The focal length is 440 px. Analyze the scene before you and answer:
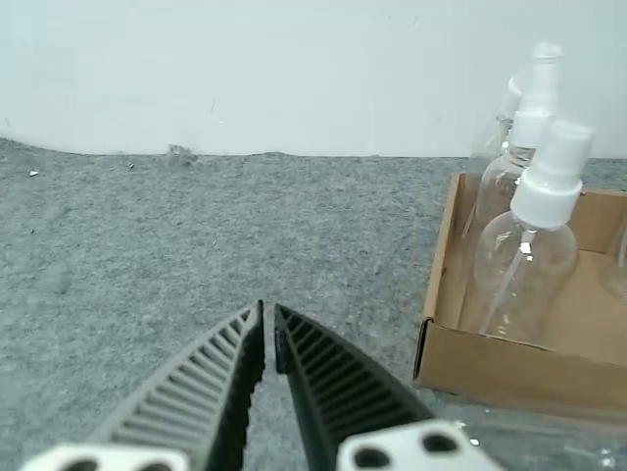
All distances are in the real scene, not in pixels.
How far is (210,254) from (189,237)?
0.117 ft

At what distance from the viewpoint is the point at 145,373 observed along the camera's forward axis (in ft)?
0.970

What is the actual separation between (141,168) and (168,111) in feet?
0.279

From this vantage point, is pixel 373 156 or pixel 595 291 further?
pixel 373 156

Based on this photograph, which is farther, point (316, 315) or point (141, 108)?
point (141, 108)

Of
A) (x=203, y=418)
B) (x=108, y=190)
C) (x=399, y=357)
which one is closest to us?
(x=203, y=418)

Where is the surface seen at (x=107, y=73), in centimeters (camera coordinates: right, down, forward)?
(-24.9, -20.2, 54.1)

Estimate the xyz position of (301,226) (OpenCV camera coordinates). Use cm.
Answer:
(-1.0, -1.3, 42.8)

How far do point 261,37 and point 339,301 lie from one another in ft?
1.046

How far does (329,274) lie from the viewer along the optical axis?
0.374 m

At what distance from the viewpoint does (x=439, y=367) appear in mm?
260

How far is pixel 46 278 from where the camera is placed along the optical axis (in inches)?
15.25

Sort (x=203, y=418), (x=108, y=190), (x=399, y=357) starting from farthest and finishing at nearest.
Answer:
(x=108, y=190), (x=399, y=357), (x=203, y=418)

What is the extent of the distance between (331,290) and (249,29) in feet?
1.032

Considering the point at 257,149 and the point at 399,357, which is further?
the point at 257,149

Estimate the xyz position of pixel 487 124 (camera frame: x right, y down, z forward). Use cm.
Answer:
(20.7, -13.6, 52.3)

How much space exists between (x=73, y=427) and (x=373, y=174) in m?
0.368

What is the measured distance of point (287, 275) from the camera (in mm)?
375

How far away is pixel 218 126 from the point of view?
56.7 centimetres

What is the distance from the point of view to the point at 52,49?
52.8 centimetres

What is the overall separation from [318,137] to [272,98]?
74 mm

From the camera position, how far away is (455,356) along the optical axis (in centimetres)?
25.0

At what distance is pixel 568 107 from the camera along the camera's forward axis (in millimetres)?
494
